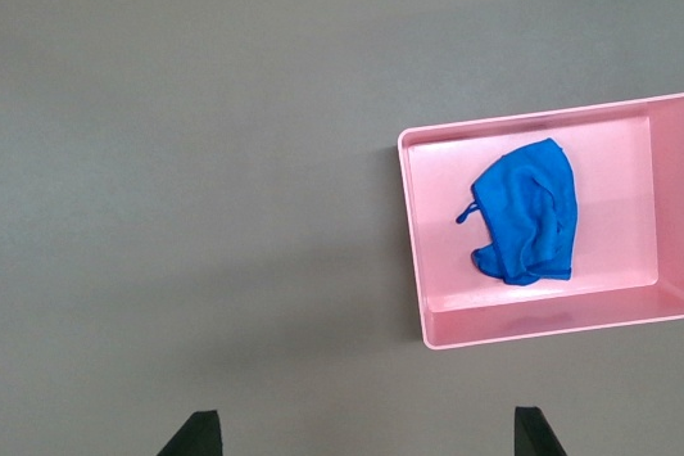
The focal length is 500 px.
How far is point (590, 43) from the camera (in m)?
0.587
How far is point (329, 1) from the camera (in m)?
0.582
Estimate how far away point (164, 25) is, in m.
0.587
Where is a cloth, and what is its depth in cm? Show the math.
Pixel: (524, 193)
Edge pixels: (509, 153), (526, 284)
Span in pixels = √((526 - 509)² + (284 - 153)²) = 132 px
Actual span ≈ 16.0 cm
Distance from the camera = focal length × actual span / span in pixels = 500 × 16.0 / 132 = 60.6 cm
